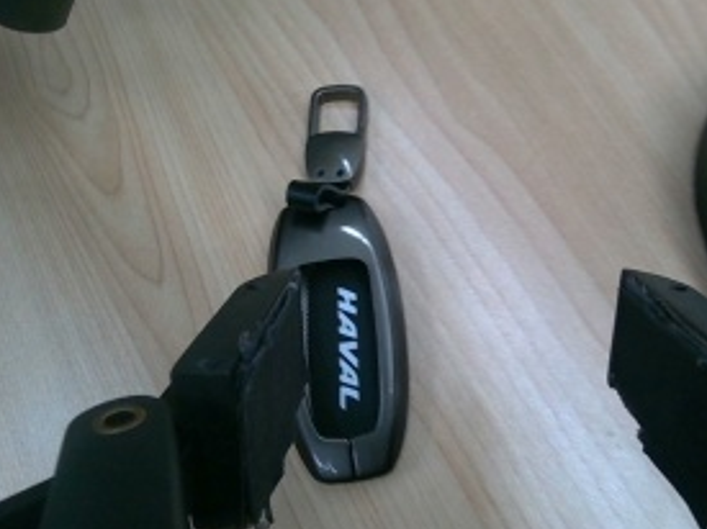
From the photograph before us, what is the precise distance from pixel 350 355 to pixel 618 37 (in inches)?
6.39

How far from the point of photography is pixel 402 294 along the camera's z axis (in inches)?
7.43

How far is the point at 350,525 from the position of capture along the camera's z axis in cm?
16.8

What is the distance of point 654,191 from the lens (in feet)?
0.623

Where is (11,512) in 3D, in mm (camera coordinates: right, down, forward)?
(-36, 26, 61)

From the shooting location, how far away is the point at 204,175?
0.211 meters

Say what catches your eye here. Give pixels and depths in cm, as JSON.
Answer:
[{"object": "key fob", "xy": [348, 342], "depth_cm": 17.4}]

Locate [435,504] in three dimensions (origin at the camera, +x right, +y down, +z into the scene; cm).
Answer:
(2.5, 7.3, 16.7)

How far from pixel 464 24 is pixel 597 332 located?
131mm

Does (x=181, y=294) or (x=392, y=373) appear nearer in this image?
(x=392, y=373)

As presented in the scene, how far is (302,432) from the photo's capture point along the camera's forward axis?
0.545 feet

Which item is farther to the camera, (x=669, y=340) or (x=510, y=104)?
(x=510, y=104)

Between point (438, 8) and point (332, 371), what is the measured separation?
151mm

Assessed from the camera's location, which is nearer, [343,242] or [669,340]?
[669,340]

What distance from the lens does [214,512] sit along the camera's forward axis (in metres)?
0.071

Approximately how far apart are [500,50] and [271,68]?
8.9cm

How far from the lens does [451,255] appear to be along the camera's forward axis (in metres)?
0.191

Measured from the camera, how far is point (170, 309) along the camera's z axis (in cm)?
19.6
